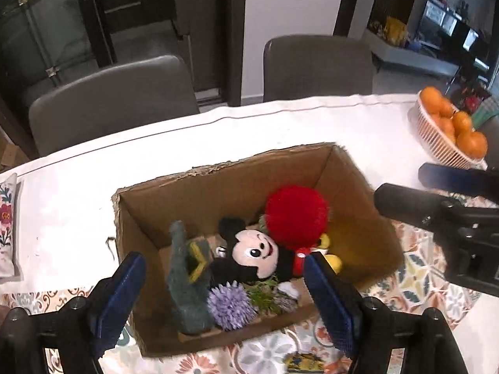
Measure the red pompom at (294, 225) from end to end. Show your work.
True span: about 7.4 cm
Opposite edges: (290, 249), (301, 186)
Apparent span = sqrt((301 - 290)^2 + (249 - 186)^2) = 64 px
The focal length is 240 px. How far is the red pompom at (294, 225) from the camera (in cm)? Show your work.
Distance = focal length * true span / apparent span = 240 * 7.4 / 64 = 27.8 cm
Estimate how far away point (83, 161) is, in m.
0.41
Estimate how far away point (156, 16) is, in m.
2.27
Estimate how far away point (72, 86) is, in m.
0.38
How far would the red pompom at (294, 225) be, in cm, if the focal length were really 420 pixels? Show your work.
Distance = focal length * true span / apparent span = 420 * 7.4 / 64 = 48.6 cm
